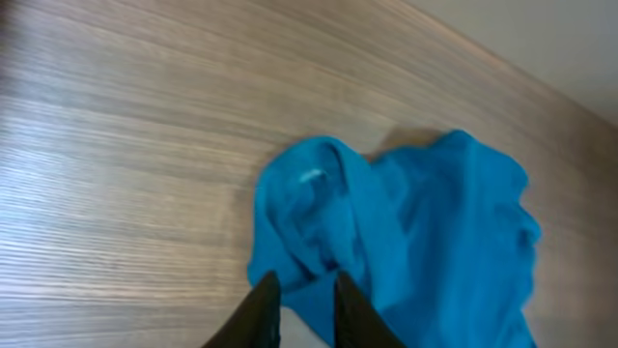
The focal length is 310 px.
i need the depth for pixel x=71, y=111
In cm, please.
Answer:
~23.2cm
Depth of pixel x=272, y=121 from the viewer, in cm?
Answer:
~30.5cm
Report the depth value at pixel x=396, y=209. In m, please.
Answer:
~0.320m
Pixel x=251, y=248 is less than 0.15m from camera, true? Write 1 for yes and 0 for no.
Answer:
0
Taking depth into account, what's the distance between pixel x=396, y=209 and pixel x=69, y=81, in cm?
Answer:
~30.2cm
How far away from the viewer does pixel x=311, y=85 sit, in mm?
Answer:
~329mm
